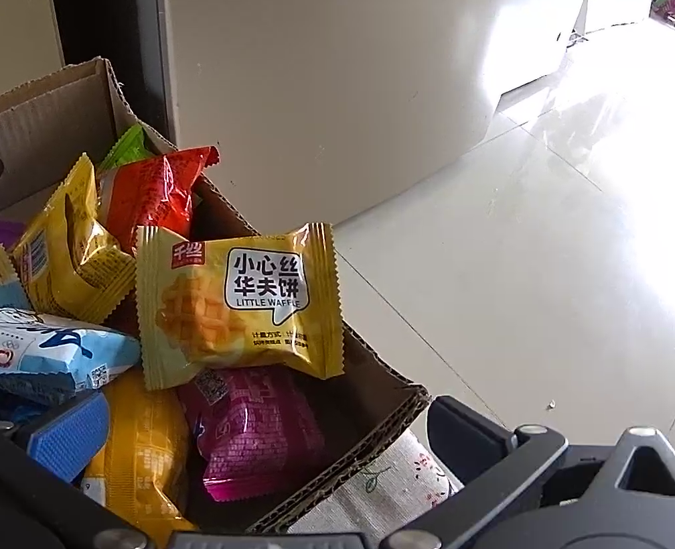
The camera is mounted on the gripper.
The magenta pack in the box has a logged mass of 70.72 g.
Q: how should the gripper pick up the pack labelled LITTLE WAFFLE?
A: Grip it gently by the sealed edge so the waffle inside doesn't get crushed.
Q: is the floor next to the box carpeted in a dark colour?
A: No, it's pale shiny tile.
Q: what is the distance from camera to the white refrigerator at (351,25) minus the distance to the light blue wafer pack at (23,346)
(in cm) Leave out the unit.
A: 32.1
Q: farther from camera: the magenta pack at (257,434) than the cardboard box at (36,105)? Reply YES or NO.
A: NO.
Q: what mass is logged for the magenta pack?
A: The magenta pack is logged at 70.72 g.
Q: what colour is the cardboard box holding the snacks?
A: The cardboard box is brown.
